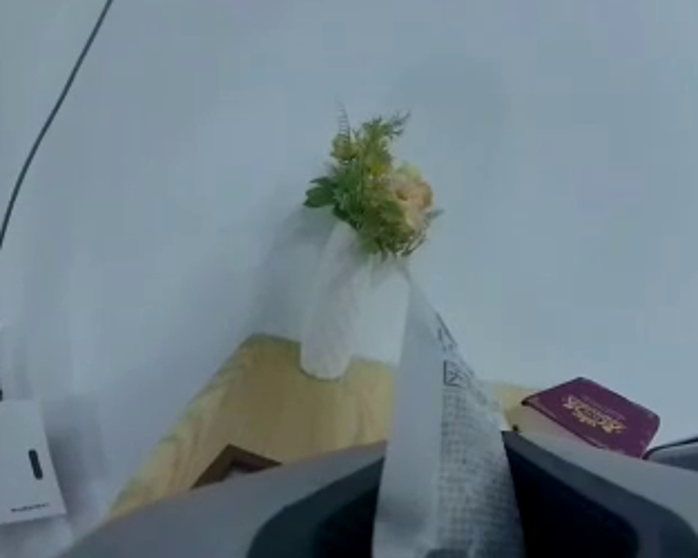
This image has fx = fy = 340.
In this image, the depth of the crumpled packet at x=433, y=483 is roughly 6.9 cm.
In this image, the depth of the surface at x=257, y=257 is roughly 51.9 cm.
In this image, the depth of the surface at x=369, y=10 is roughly 45.2 cm.
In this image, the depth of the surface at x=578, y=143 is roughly 44.7 cm.
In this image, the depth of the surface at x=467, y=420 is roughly 7.7 cm.
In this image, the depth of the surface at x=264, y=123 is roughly 49.0 cm.
